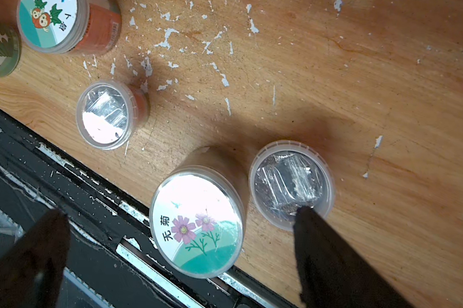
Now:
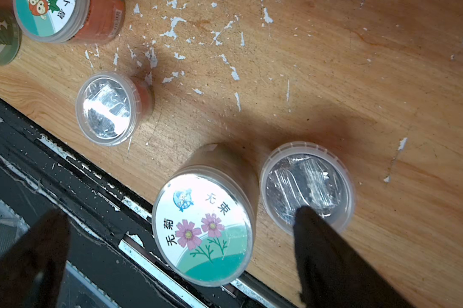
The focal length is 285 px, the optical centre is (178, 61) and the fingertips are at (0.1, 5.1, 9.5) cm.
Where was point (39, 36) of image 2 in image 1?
[41, 47]
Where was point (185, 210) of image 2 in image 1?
[180, 207]
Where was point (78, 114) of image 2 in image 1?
[77, 121]
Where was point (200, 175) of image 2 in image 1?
[193, 173]
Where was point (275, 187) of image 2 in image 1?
[263, 183]
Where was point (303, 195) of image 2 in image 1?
[288, 190]
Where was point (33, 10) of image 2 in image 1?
[36, 23]
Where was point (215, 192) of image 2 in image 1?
[208, 188]
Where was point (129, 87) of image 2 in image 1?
[126, 94]
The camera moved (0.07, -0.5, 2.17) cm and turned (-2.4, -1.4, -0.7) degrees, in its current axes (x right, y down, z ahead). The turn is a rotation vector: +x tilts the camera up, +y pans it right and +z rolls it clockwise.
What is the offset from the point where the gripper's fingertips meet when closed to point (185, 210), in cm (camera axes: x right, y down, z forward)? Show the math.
In image 1: (180, 207)
Lens distortion: small
Without the rotation = (180, 207) rotated by (2.4, 1.4, 0.7) degrees = (185, 192)
Shift in y = 192 - 210 = -18 px
Pixels from centre = 192 - 61 = 131 px
Depth = (focal length × move down - pixels from centre × move ahead) / shift = (285 × (-0.5) - 131 × 2.17) / (-18) = (-142.5 - 284.27) / (-18) = -426.77 / (-18) = 23.7 cm
Right of the camera ≈ 0.6 cm
Down from the camera ≈ 11.6 cm
Offset = (right, down, depth) - fingertips = (0.6, 11.6, 23.7) - (0.1, 5.1, 9.5) = (0.5, 6.5, 14.2) cm
Is that point where the fingertips would close? no
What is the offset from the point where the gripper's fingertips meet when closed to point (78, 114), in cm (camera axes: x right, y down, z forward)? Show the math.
In image 1: (77, 121)
Lens distortion: small
Without the rotation = (77, 121) rotated by (2.4, 1.4, 0.7) degrees = (85, 107)
Shift in x = 85 - 78 = 7 px, too small to triangulate
Depth ≈ 28.9 cm
Right of the camera ≈ -10.2 cm
Down from the camera ≈ 5.0 cm
Offset = (right, down, depth) - fingertips = (-10.2, 5.0, 28.9) - (0.1, 5.1, 9.5) = (-10.3, -0.1, 19.4) cm
Is that point where the fingertips would close? no
